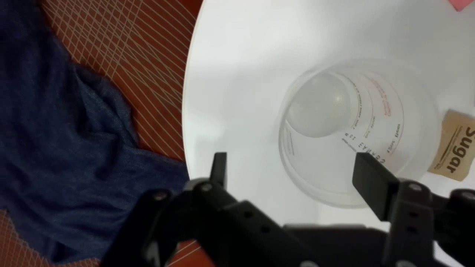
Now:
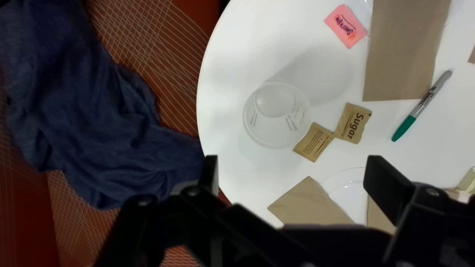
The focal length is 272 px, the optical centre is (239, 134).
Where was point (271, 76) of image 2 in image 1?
[313, 64]
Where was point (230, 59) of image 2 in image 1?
[240, 33]
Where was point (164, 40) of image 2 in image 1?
[143, 31]
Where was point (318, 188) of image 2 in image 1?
hidden
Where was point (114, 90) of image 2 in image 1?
[71, 100]
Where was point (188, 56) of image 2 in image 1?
[175, 52]
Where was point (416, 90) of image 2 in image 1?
out of view
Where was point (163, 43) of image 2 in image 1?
[140, 34]
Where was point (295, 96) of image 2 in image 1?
[355, 100]
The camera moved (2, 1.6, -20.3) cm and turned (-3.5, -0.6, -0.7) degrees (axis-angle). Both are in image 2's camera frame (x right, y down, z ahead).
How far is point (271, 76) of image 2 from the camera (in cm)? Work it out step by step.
Match in image 1: (313, 64)
Lens distortion: small
Without the rotation = (313, 64) rotated by (3.5, 0.6, 0.7) degrees = (318, 47)
Disparity in x = 318 - 271 = 47 px
Pixels from centre = 318 - 239 = 79 px
Depth = (focal length * move right - pixels from centre * move ahead) / disparity = (272 * 2 - 79 * (-20.3)) / 47 = (544 - (-1603.7)) / 47 = 2147.7 / 47 = 45.7 cm
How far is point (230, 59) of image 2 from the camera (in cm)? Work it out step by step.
Match in image 1: (240, 33)
Lens distortion: small
Without the rotation = (240, 33) rotated by (3.5, 0.6, 0.7) degrees = (244, 14)
Disparity in y = 14 - 59 = -45 px
Pixels from centre = 14 - 134 = -120 px
Depth = (focal length * move down - pixels from centre * move ahead) / disparity = (272 * 1.6 - (-120) * (-20.3)) / (-45) = (435.2 - 2436) / (-45) = -2000.8 / (-45) = 44.5 cm
